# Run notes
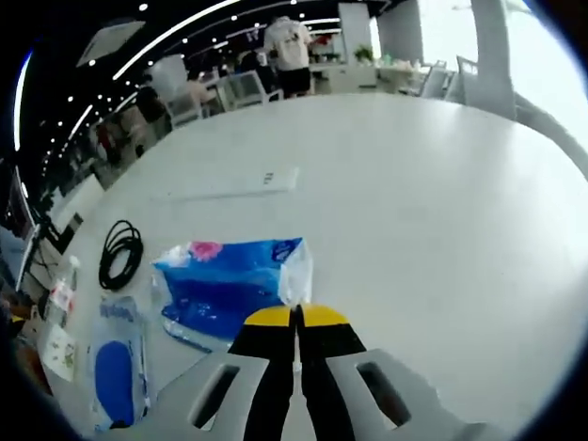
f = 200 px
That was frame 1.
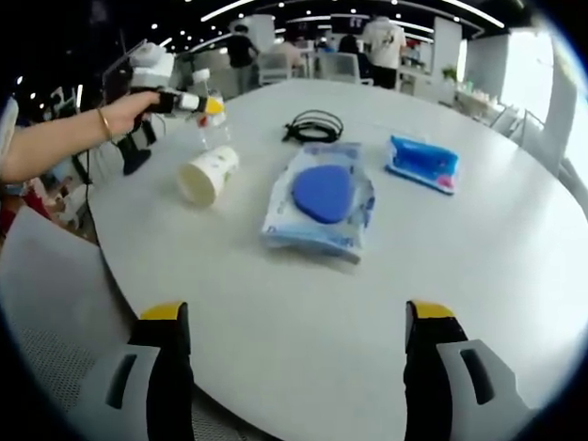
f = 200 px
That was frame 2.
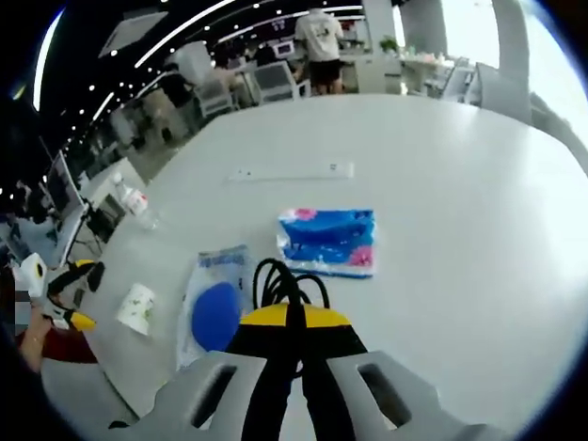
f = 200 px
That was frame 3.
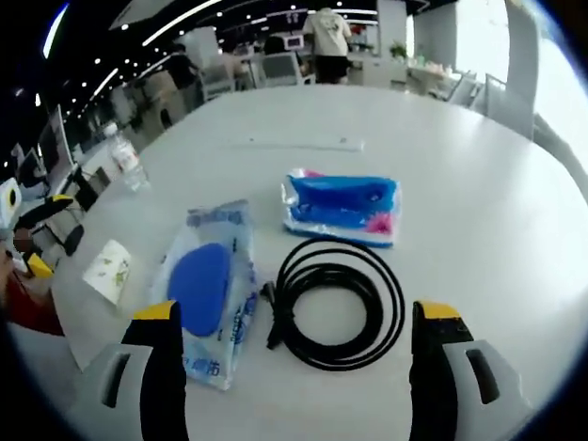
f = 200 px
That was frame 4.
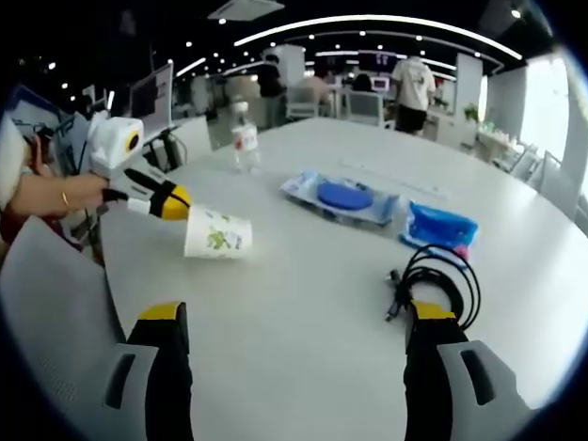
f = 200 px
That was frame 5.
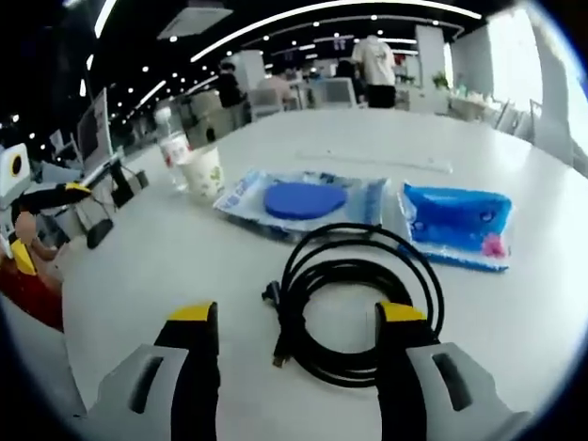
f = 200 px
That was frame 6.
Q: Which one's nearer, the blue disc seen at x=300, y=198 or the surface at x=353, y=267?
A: The surface at x=353, y=267.
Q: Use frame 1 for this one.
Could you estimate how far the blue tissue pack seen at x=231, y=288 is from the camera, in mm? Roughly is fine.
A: 125 mm.
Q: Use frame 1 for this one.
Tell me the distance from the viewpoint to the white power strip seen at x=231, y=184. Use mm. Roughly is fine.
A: 290 mm.
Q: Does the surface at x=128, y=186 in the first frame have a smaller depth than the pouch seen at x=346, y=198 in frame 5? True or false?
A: False.
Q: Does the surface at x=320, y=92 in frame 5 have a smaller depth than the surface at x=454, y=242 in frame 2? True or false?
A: False.
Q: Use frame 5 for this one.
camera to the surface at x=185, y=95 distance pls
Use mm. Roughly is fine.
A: 3503 mm.
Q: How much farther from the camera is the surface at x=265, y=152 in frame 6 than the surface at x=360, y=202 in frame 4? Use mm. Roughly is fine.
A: 218 mm.
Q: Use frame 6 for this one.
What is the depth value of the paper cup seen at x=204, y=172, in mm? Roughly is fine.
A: 264 mm.
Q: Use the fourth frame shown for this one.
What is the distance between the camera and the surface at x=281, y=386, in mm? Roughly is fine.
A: 126 mm.
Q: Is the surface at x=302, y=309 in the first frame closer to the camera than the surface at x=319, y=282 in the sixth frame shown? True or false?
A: True.
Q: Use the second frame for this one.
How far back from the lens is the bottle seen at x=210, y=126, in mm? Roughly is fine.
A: 321 mm.
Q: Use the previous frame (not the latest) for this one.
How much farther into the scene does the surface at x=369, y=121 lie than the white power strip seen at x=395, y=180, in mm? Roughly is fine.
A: 1487 mm.
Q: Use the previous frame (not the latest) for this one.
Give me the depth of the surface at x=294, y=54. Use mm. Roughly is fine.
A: 3191 mm.
